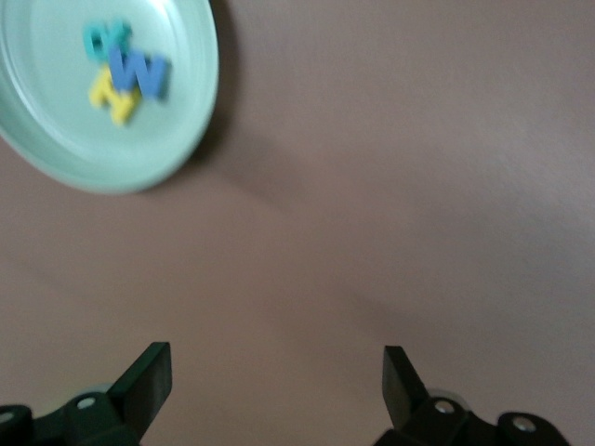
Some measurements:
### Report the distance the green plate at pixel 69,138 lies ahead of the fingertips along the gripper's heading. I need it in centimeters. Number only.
13.3

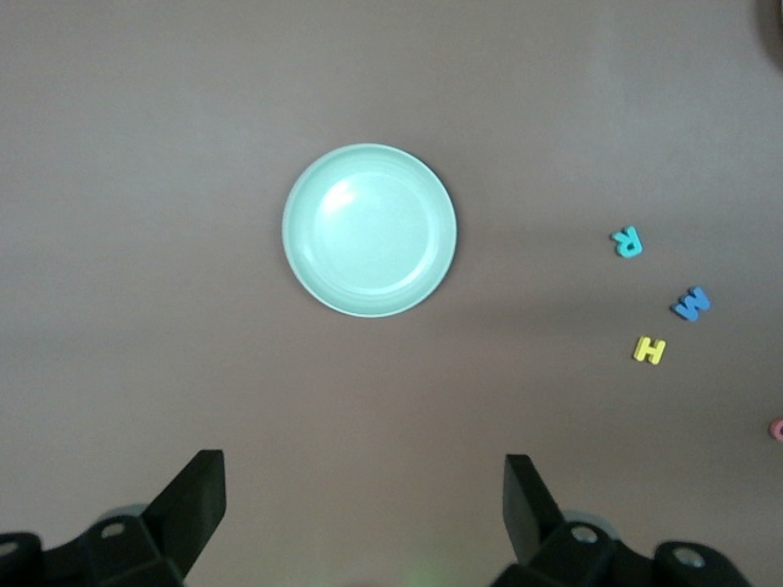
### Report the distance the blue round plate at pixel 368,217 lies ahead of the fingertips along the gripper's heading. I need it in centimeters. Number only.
41.3

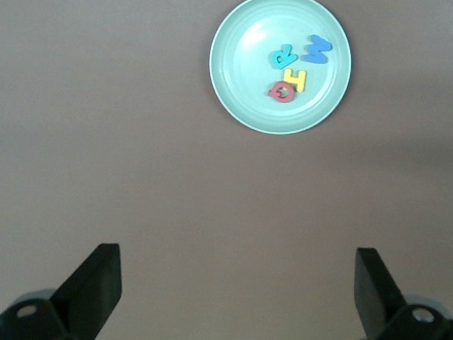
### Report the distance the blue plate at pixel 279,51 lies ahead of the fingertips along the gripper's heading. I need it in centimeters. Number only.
42.2

